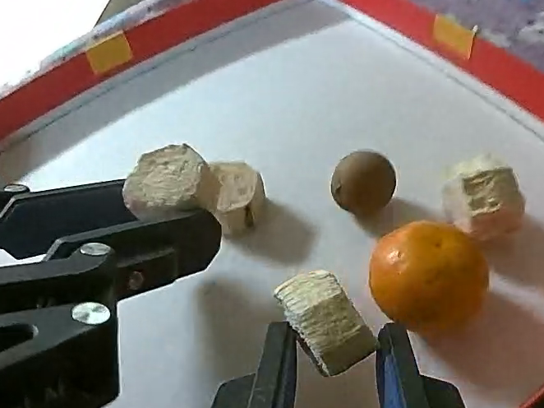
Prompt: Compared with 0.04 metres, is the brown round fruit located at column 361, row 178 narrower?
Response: Yes.

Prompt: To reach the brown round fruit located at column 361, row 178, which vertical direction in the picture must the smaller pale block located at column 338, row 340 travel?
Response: up

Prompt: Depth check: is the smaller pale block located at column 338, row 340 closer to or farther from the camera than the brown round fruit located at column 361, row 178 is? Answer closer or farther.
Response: closer

